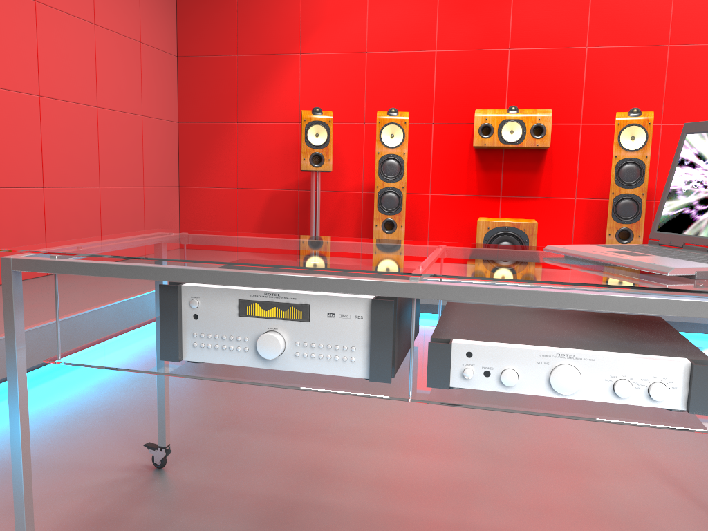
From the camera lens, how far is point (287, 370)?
114cm

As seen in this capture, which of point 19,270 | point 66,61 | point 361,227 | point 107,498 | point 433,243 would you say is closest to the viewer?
point 19,270

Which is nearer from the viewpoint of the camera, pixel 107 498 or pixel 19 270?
pixel 19 270

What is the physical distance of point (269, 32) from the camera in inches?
179

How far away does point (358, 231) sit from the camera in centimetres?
459

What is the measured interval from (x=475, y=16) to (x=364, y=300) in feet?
12.2

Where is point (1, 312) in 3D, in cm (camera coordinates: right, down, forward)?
(-148, 20, 257)

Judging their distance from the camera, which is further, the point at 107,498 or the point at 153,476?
the point at 153,476

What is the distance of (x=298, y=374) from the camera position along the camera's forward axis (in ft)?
3.67

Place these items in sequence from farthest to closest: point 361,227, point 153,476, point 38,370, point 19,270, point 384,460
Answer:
point 361,227 → point 38,370 → point 384,460 → point 153,476 → point 19,270

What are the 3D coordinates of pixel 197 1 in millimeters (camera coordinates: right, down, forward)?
(-1189, -2008, 4655)

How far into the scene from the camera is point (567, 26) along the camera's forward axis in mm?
4082

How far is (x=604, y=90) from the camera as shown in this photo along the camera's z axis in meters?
4.08

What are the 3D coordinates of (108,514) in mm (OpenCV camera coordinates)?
(-606, 616, 1515)

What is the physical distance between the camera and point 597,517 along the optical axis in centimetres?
156

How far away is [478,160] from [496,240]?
81 centimetres

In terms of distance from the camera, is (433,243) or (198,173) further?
(198,173)

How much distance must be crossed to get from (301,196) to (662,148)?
252 cm

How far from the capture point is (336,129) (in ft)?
14.9

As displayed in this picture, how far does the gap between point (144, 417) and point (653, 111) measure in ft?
10.7

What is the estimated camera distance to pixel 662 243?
51.8 inches

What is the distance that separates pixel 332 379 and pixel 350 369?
54 millimetres

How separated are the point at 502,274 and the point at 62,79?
11.1ft
